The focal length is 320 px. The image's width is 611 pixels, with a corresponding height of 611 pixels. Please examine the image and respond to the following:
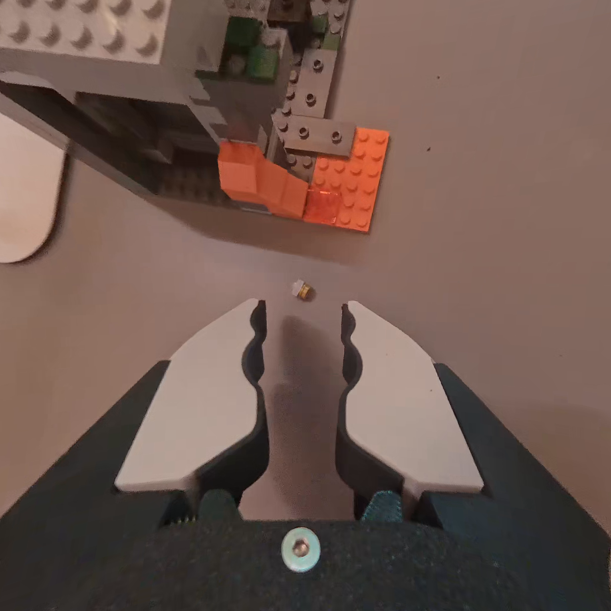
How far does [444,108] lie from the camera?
15.9 cm

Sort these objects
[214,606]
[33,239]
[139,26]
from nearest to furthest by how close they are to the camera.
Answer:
[214,606], [139,26], [33,239]

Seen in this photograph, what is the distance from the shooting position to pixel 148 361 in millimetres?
172

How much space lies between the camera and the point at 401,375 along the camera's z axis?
0.088m

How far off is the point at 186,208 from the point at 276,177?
5.8cm

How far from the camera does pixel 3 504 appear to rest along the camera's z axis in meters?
0.177

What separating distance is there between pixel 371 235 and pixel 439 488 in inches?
4.80

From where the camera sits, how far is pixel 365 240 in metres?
0.160

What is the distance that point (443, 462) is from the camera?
64mm

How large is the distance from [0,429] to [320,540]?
0.224 meters

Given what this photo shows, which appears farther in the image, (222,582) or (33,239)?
(33,239)

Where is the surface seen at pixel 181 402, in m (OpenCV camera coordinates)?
(-0.030, 0.024, 0.077)

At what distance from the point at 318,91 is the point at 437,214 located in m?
0.082

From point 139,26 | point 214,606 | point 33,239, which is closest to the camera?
point 214,606

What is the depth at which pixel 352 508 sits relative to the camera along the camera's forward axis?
0.495 ft

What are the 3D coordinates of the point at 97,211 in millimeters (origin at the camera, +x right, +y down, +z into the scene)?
(-114, -52, 182)

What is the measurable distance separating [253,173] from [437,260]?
0.302 ft

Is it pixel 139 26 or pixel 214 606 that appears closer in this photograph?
pixel 214 606

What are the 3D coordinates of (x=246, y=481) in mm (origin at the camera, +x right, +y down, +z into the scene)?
(-14, 41, 72)

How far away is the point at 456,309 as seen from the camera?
0.152m

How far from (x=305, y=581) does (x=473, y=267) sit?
146 millimetres

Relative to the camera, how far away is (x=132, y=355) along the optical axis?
0.173 m

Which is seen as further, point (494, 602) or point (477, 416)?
point (477, 416)
